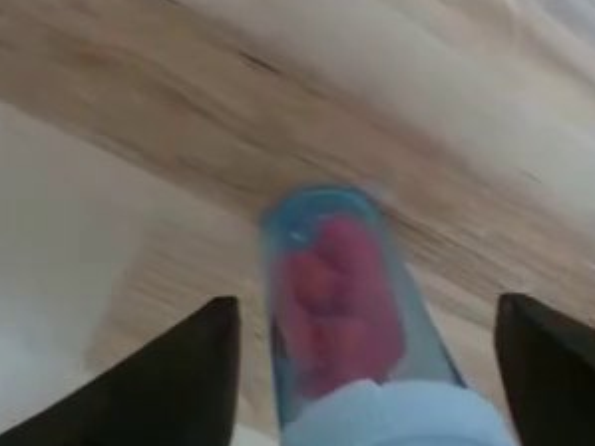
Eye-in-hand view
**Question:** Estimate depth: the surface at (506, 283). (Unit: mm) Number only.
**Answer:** 134

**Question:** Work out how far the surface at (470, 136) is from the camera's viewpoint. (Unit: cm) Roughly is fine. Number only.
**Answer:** 12

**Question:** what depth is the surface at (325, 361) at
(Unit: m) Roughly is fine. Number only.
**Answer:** 0.08

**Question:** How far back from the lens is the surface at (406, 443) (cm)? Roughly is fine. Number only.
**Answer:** 7

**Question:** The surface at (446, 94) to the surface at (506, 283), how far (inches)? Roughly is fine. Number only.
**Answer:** 2

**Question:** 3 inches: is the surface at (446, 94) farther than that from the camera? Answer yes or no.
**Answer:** yes

